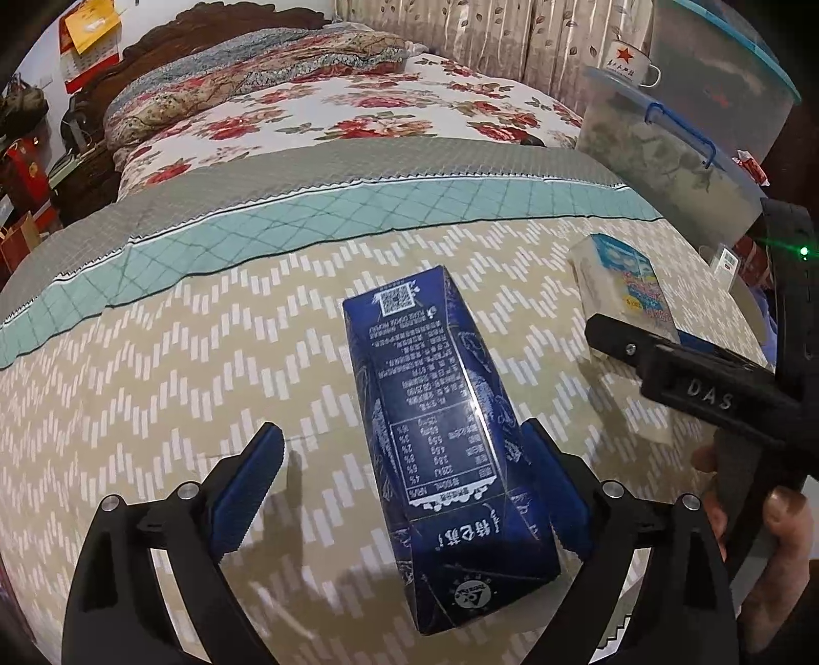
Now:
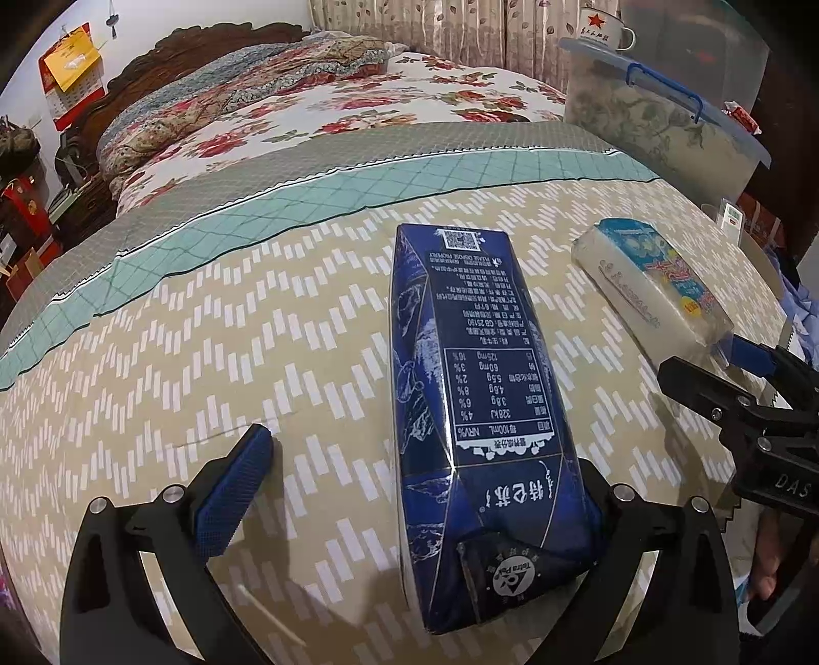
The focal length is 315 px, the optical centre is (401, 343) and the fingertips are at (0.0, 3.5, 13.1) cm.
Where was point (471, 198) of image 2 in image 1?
[491, 230]
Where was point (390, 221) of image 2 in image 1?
[416, 247]
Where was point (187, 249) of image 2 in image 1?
[208, 248]
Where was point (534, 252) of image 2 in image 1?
[546, 294]
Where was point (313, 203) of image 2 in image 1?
[340, 216]
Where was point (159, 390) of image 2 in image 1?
[187, 398]
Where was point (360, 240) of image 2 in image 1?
[388, 265]
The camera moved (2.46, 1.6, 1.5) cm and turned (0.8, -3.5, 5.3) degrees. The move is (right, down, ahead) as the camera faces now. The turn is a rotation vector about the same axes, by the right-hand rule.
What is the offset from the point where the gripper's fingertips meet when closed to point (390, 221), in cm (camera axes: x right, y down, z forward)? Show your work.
Same point in image 1: (416, 247)
Lens distortion: small
With the camera's turn undone = (416, 247) rotated by (-0.8, 3.5, -5.3) degrees = (426, 250)
Parallax in x = 426 - 390 = 36 px
Pixels from centre = 426 - 401 = 25 px
Depth = (focal length * move right - pixels from centre * move ahead) / parallax = (315 * 2.46 - 25 * 1.5) / 36 = (774.9 - 37.5) / 36 = 737.4 / 36 = 20.5 cm
Right of the camera ≈ -0.7 cm
Down from the camera ≈ -8.4 cm
From the fingertips = (right, down, depth) - fingertips = (-0.7, -8.4, 20.5) - (0.0, 3.5, 13.1) = (-0.7, -11.9, 7.4) cm
Between the fingers? no
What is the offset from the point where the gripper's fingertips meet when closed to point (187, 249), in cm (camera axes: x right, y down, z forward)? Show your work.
Same point in image 1: (208, 248)
Lens distortion: too large to triangulate
Estimated depth ≈ 19.2 cm
Right of the camera ≈ -16.4 cm
Down from the camera ≈ -7.2 cm
From the fingertips = (right, down, depth) - fingertips = (-16.4, -7.2, 19.2) - (0.0, 3.5, 13.1) = (-16.4, -10.7, 6.1) cm
Between the fingers? no
